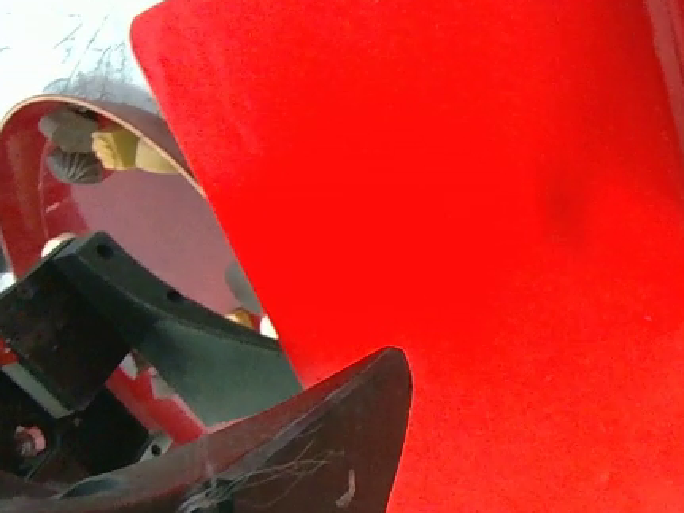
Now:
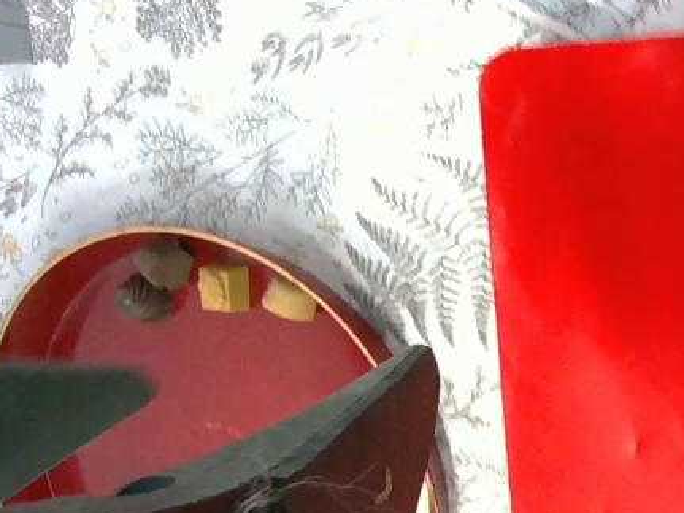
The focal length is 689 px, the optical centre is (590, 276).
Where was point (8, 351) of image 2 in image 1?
[6, 215]
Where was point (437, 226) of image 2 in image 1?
hidden
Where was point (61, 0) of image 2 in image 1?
out of view
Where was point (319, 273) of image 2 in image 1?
hidden
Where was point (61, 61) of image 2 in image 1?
out of view
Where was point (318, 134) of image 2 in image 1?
out of view
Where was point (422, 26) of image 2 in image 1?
out of view
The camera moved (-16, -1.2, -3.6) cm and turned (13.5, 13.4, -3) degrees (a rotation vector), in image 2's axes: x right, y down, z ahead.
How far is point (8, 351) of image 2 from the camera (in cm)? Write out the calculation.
In image 1: (6, 215)
Lens distortion: too large to triangulate
Depth by eye ≈ 39.8 cm
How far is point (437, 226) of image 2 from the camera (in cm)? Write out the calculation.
In image 1: hidden, so can't triangulate
Depth by eye ≈ 33.5 cm
